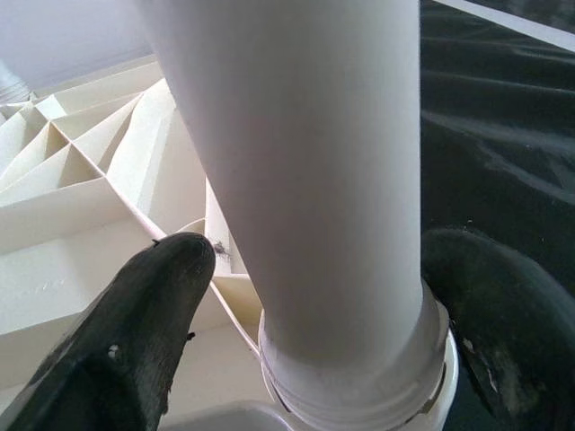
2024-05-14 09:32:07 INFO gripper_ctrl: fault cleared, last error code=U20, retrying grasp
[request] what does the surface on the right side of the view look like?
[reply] dark, shiny, wrinkled sheet
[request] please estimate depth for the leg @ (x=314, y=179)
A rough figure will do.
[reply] Along the camera's viewing axis, the leg @ (x=314, y=179) is 53 mm out.
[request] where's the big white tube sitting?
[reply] Its lower end is in a round socket next to the cream ribbed panel.
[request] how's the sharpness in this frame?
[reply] a bit soft and grainy
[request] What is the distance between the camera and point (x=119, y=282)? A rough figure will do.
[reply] In camera coordinates, point (x=119, y=282) has a depth of 73 mm.
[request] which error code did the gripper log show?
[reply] U20
